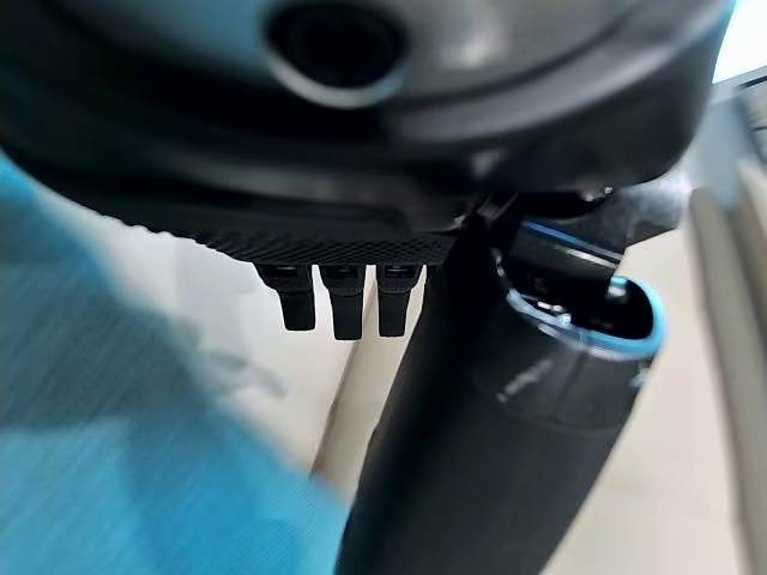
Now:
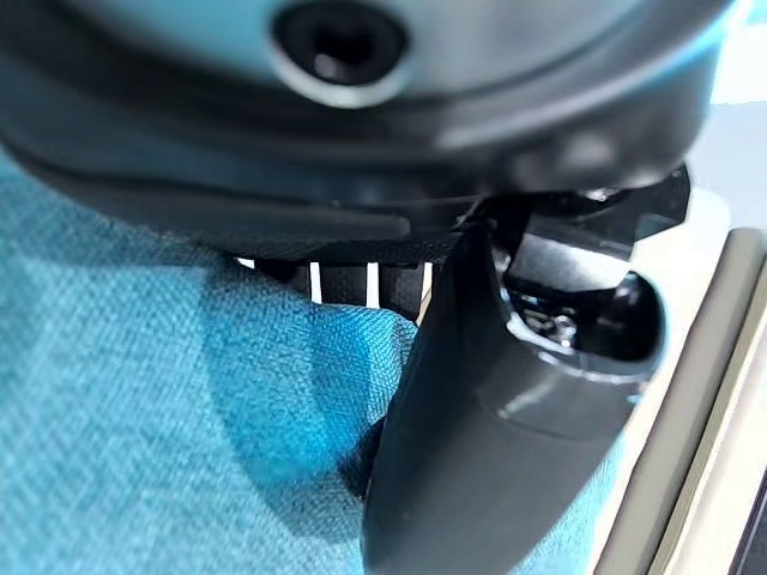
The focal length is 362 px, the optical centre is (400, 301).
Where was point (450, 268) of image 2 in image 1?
on the gripper
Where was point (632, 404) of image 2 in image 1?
on the gripper
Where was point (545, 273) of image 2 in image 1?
moved
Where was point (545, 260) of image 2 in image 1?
moved
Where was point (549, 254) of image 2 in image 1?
moved
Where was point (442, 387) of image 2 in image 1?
on the gripper
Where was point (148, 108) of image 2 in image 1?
on the gripper
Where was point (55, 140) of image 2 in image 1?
on the gripper
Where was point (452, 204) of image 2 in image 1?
on the gripper
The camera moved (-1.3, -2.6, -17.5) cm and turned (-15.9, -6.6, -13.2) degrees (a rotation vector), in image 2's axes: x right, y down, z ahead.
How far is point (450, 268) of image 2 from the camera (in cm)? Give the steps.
In image 1: it moves with the camera, so can't triangulate
Depth ≈ 6.7 cm
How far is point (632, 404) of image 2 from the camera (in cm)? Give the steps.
In image 1: it moves with the camera, so can't triangulate
Depth ≈ 5.5 cm
